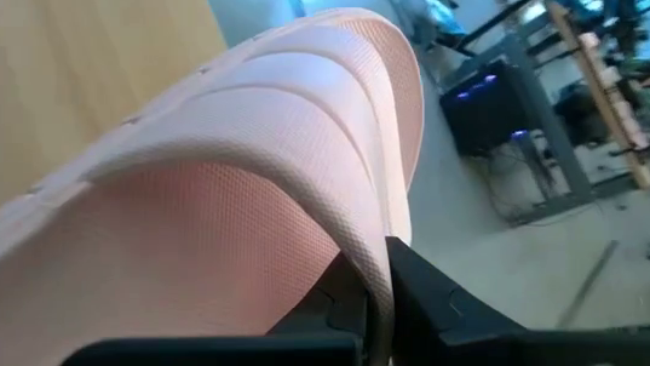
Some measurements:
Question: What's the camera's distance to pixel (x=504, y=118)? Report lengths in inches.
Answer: 96.8

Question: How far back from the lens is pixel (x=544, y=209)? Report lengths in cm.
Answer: 258.2

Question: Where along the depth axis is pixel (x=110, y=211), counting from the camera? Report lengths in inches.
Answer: 4.5

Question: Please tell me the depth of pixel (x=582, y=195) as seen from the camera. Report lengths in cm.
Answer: 236.8

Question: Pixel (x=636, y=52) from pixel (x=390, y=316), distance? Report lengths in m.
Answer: 3.510

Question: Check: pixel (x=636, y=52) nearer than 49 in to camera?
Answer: nope

